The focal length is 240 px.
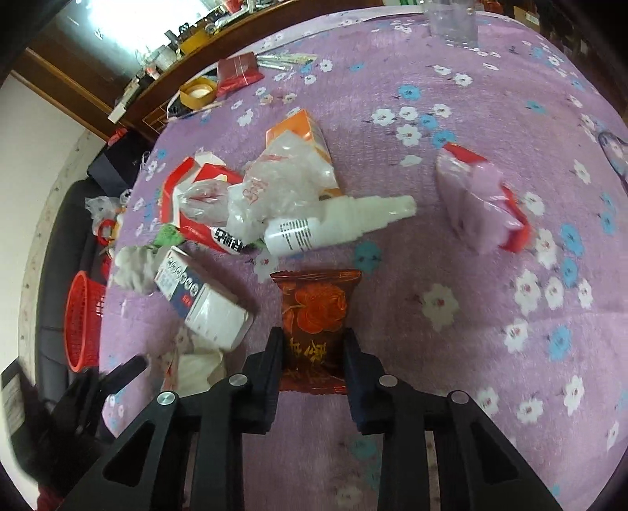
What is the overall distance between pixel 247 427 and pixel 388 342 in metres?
0.098

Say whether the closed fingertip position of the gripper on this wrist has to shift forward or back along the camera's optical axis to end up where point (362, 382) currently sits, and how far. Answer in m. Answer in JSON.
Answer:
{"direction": "back", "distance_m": 0.049}

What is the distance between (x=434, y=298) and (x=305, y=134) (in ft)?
0.526

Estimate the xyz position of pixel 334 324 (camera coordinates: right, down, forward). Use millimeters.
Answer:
(12, 26, 114)

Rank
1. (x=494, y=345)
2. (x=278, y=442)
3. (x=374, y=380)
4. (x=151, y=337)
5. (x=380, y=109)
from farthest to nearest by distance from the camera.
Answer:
(x=151, y=337) → (x=380, y=109) → (x=278, y=442) → (x=494, y=345) → (x=374, y=380)

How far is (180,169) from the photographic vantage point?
165 mm

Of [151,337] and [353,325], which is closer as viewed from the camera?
[353,325]

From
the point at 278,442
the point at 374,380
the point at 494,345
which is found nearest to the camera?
the point at 374,380

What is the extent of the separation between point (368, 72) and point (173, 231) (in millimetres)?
303

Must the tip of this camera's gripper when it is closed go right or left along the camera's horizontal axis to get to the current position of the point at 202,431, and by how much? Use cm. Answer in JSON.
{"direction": "left", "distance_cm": 3.2}

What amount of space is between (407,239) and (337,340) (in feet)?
0.275

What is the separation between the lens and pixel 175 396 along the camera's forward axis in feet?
0.216

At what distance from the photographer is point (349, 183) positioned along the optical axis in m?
0.180

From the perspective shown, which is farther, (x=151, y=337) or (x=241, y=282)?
(x=151, y=337)

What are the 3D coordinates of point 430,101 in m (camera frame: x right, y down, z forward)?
(0.121, -0.171, 0.174)

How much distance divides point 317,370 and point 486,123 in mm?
246

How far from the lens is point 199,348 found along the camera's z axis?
18.8cm

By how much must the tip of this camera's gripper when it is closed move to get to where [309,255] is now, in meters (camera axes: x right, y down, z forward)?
(-0.001, -0.048, 0.045)

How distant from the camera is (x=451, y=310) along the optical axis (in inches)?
4.97

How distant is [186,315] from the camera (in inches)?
6.32

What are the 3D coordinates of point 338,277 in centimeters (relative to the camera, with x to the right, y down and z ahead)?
(1.5, 0.3, 12.8)

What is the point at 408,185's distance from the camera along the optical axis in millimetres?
160

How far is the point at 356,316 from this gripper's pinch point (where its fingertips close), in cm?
3.5

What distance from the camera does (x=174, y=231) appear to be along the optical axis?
0.236m

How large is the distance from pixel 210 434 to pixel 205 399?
0.017 meters

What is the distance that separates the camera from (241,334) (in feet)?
0.548

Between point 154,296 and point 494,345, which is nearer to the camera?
point 494,345
